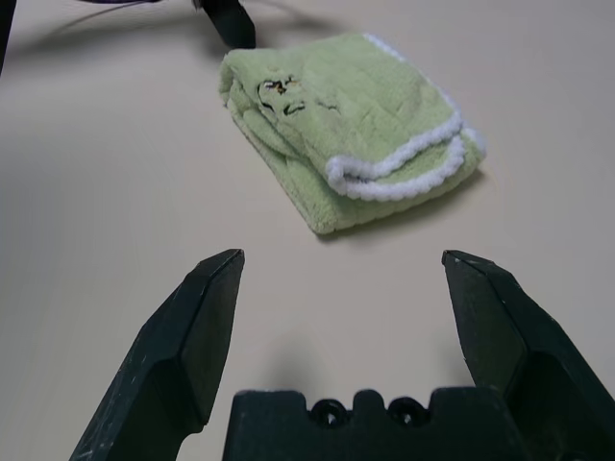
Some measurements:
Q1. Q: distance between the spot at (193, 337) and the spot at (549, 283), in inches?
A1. Around 7.6 inches

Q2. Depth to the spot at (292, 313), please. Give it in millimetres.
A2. Around 181 millimetres

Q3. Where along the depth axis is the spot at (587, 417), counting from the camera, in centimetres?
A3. Around 6.7 centimetres

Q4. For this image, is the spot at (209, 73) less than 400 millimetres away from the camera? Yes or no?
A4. Yes

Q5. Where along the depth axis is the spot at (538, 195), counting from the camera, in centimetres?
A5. Around 24.1 centimetres

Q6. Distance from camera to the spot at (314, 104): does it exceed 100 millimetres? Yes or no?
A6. Yes

